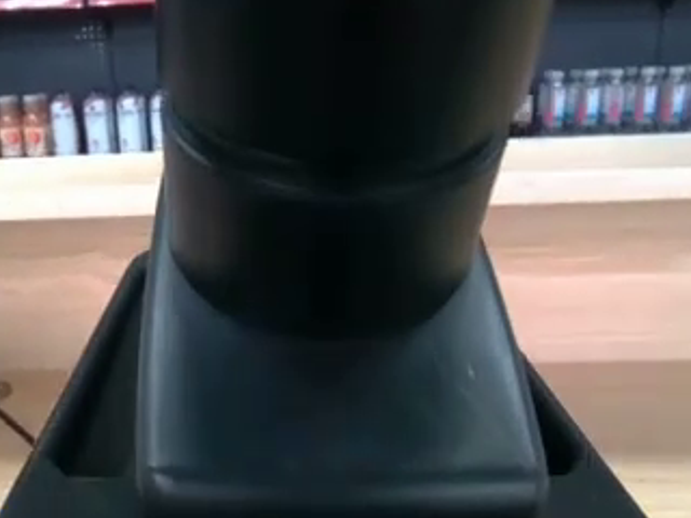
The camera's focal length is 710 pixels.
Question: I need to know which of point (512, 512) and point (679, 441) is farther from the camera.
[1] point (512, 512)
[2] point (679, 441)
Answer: 2

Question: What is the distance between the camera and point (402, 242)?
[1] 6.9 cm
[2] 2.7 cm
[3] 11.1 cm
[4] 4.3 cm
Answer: 1

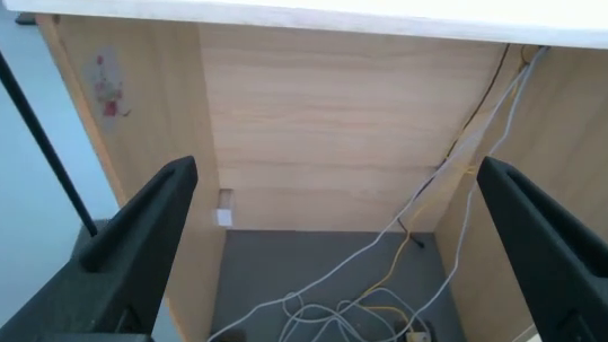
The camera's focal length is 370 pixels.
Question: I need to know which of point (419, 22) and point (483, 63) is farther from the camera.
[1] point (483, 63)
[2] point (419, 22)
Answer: 1

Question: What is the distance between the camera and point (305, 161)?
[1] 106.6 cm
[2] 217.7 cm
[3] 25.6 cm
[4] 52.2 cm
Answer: 1

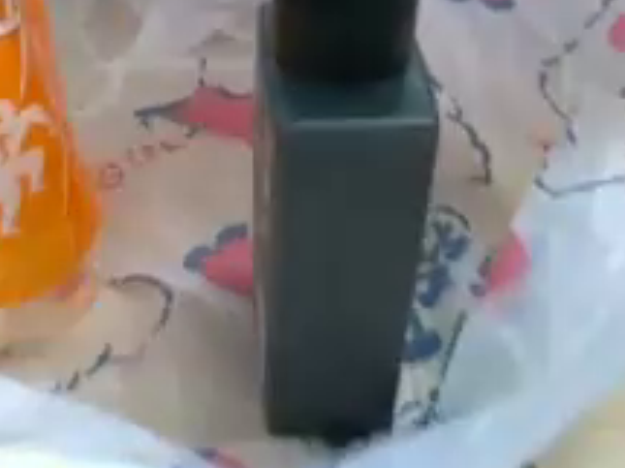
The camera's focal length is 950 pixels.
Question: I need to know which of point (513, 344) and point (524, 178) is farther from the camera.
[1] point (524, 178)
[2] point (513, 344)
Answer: 1

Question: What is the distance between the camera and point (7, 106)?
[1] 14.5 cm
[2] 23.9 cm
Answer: 2

